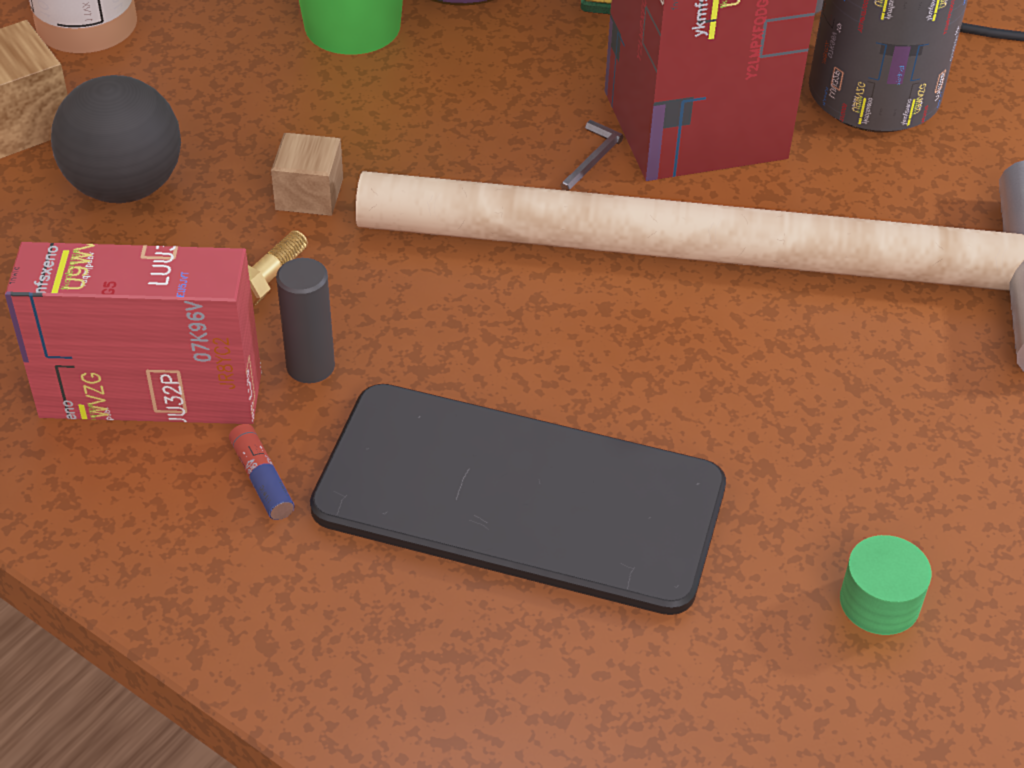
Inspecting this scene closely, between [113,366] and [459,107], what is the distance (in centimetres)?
24.4

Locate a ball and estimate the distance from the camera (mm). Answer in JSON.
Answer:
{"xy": [115, 139], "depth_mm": 751}

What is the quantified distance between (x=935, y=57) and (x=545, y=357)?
0.784 ft

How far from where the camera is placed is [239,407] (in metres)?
0.70

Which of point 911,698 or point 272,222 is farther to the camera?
point 272,222

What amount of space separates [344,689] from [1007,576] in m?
0.25

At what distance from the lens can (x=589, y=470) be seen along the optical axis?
0.68 m

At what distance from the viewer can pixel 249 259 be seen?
76.9 centimetres

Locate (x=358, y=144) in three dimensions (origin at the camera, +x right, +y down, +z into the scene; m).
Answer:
(-0.073, -0.113, 0.823)

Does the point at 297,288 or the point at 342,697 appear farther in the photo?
the point at 297,288

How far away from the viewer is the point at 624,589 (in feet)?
2.11

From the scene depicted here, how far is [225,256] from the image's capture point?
0.67m

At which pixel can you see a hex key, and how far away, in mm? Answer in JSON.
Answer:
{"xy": [596, 155], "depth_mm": 814}

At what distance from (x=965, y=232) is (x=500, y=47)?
0.26 meters

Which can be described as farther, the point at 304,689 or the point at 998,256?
the point at 998,256

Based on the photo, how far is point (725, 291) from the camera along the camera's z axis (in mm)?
762

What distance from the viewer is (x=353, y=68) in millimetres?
862

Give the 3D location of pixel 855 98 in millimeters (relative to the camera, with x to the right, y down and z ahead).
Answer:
(162, -134, 819)

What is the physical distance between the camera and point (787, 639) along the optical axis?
640mm
